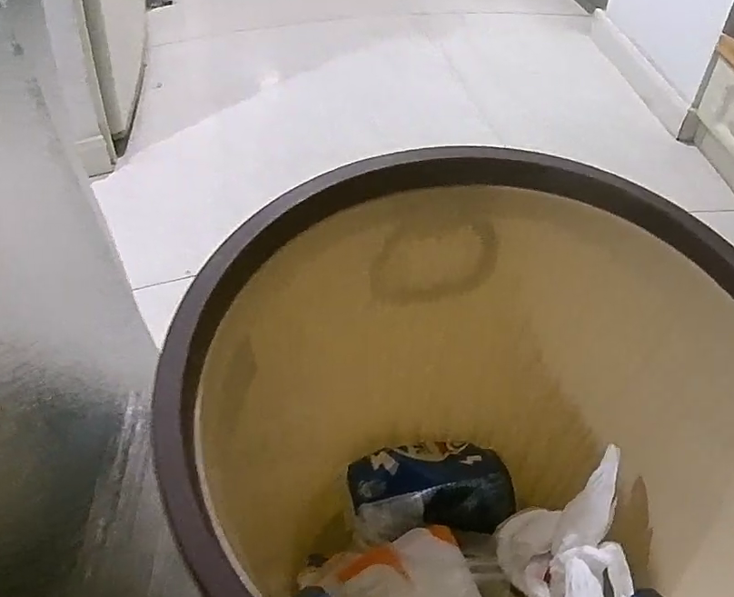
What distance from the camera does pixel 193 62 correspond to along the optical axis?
4.592 ft

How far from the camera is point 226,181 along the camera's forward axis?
1.112m

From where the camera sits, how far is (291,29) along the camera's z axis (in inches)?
58.97

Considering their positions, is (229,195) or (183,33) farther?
(183,33)

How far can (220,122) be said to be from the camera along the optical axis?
1.231 metres

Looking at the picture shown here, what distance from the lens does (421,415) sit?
16.04 inches

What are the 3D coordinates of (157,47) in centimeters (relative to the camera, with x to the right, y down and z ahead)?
(-49.6, -59.7, 145.8)

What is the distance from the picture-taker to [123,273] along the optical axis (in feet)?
1.435

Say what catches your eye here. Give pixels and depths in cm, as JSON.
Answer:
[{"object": "blue snack bag", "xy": [432, 486], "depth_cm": 40.1}, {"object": "crumpled white plastic bag", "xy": [578, 563], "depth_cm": 29.4}]

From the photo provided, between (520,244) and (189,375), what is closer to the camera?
(189,375)

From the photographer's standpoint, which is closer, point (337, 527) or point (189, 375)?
point (189, 375)

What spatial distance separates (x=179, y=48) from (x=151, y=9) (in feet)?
0.956

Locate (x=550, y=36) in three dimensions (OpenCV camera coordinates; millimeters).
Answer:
(409, -650, 1519)

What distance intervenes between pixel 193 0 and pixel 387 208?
5.327ft

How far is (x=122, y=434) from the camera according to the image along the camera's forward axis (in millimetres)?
384

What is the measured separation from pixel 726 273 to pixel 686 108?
1112 mm

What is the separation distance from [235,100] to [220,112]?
48 millimetres

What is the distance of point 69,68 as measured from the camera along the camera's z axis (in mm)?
984
